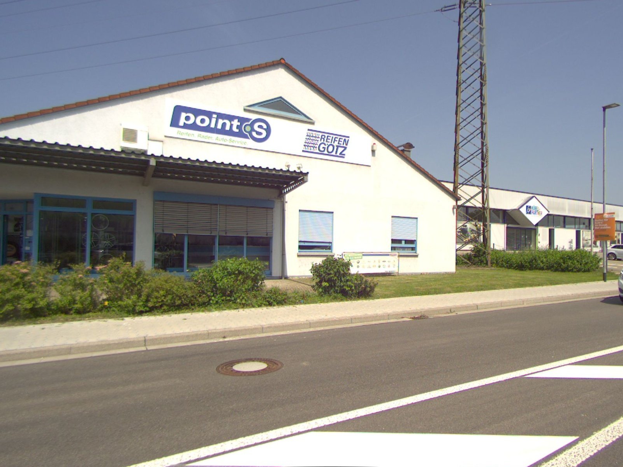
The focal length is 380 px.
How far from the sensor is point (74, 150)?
1126 centimetres

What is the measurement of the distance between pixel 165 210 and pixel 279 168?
474 centimetres

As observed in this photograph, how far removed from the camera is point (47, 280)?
26.0ft

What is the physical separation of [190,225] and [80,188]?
11.6 ft

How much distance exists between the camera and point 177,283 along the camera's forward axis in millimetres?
8625

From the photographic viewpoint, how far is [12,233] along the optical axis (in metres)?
16.2

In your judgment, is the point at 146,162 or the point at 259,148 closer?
the point at 146,162

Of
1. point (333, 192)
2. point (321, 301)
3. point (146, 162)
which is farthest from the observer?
point (333, 192)

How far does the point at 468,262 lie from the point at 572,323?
19.8 meters

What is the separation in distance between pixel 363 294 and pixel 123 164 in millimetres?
8512

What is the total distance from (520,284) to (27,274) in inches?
569

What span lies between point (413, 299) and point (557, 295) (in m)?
5.42

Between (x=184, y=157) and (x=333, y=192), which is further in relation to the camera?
(x=333, y=192)

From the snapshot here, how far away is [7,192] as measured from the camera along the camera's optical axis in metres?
13.3

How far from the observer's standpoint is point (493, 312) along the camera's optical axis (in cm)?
880

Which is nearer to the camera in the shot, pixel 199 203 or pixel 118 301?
pixel 118 301

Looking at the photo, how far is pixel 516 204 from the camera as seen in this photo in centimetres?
4078

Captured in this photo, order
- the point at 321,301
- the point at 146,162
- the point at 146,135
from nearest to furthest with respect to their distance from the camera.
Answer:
the point at 321,301 < the point at 146,162 < the point at 146,135

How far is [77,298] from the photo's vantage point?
782 centimetres

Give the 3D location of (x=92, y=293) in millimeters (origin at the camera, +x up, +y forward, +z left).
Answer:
(-1196, 8163, 4493)

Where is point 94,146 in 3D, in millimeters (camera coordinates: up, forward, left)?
(2274, 10819, 5911)

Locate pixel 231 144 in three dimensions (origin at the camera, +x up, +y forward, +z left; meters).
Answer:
(3.31, 15.10, 3.10)

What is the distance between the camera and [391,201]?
18.7 m
